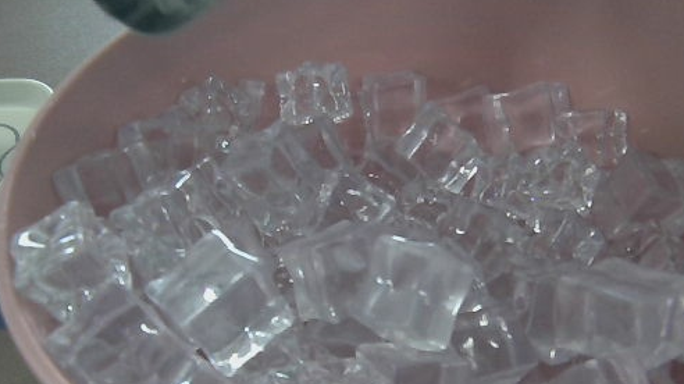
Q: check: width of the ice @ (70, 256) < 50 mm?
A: yes
